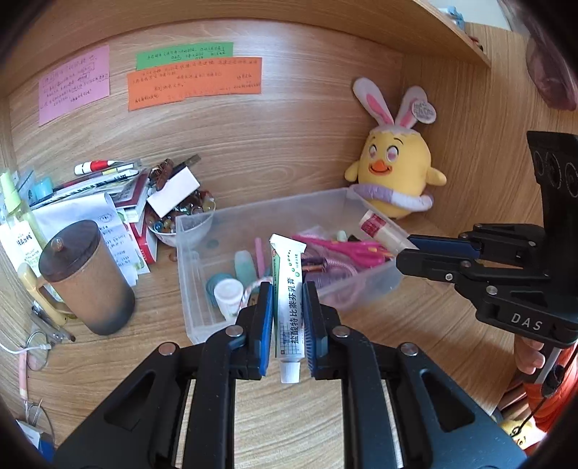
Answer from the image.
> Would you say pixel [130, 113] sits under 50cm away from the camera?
yes
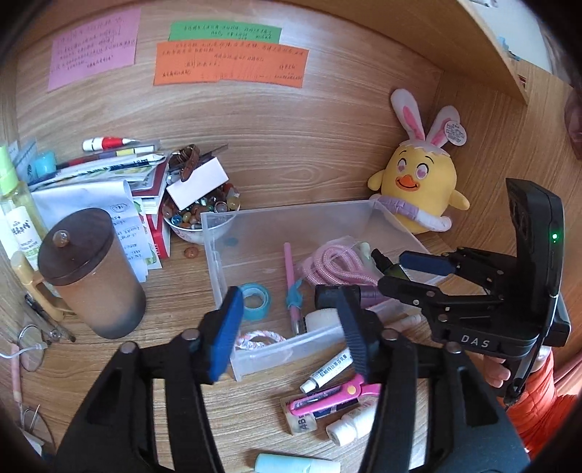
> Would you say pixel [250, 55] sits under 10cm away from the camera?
no
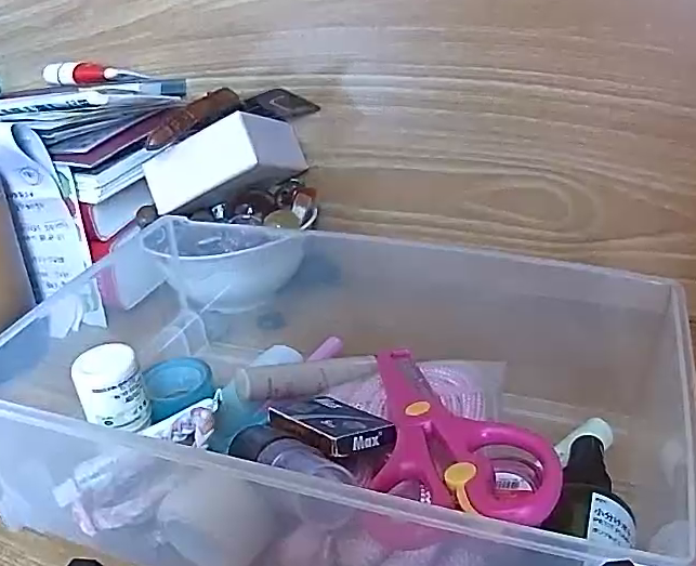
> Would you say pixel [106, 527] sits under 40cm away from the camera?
yes
